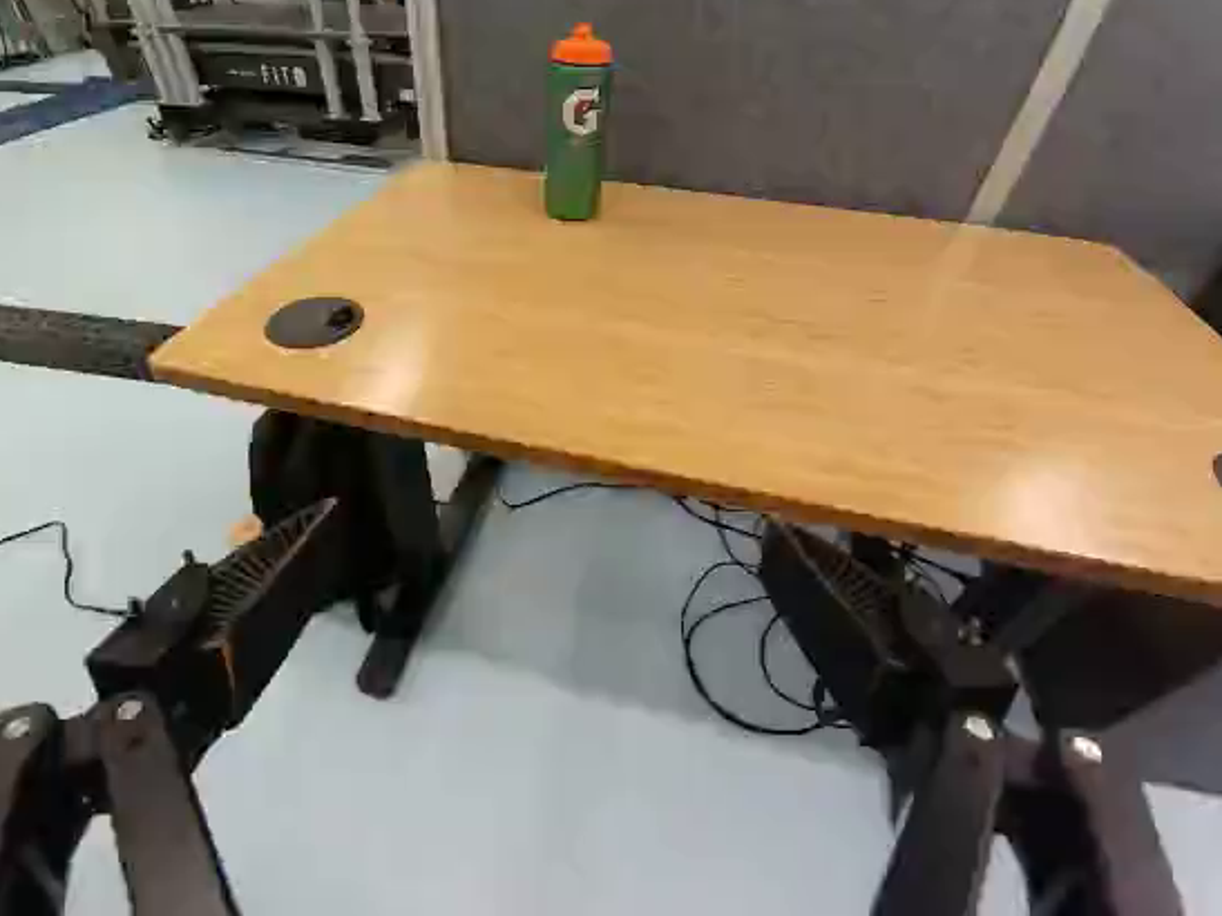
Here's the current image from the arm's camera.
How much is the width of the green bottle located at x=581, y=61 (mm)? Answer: 72 mm or so.
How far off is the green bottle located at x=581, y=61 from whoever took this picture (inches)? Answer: I'd say 24.1 in.
